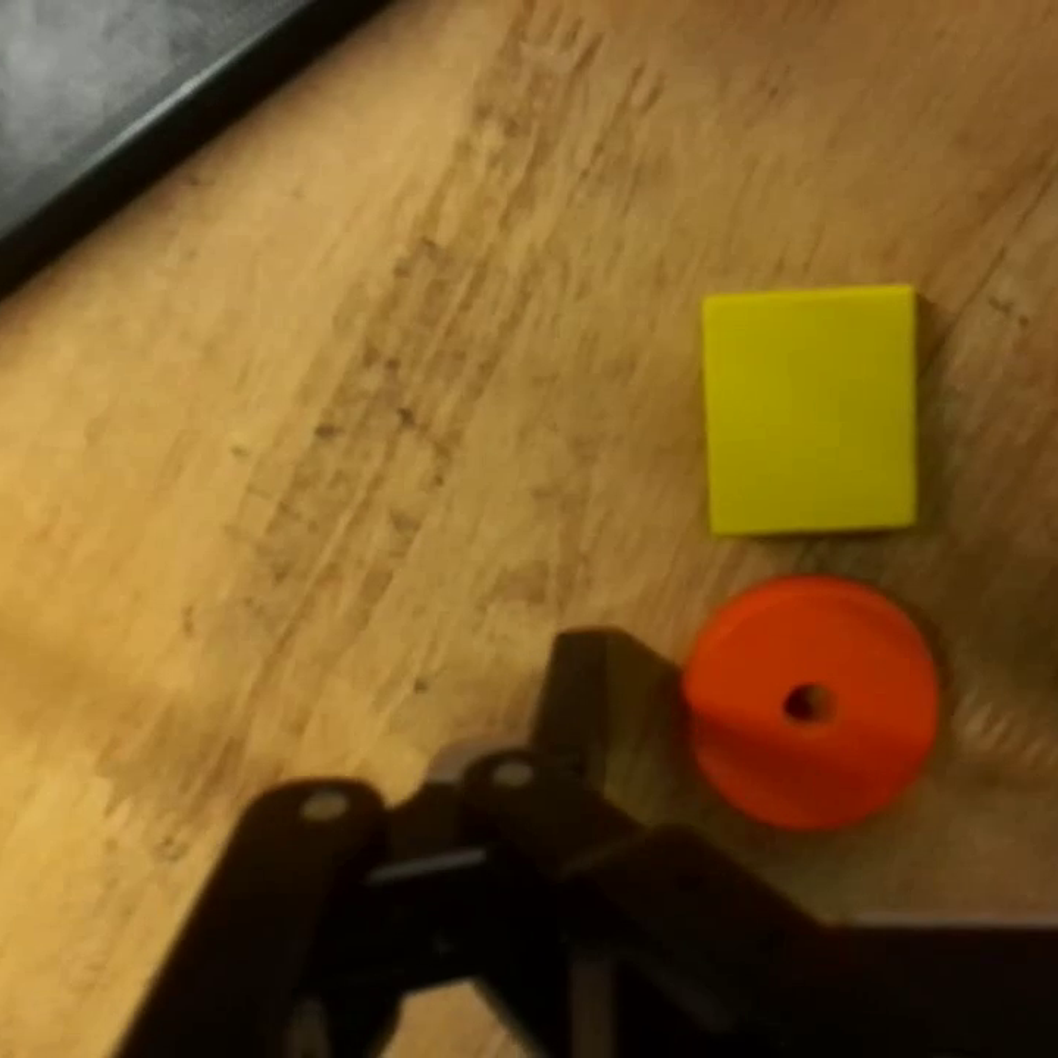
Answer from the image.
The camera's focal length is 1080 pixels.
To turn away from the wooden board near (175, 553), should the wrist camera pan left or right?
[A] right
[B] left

[A] right

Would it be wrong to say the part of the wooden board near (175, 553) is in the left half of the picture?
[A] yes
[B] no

[B] no

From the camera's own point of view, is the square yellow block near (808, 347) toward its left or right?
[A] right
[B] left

[A] right

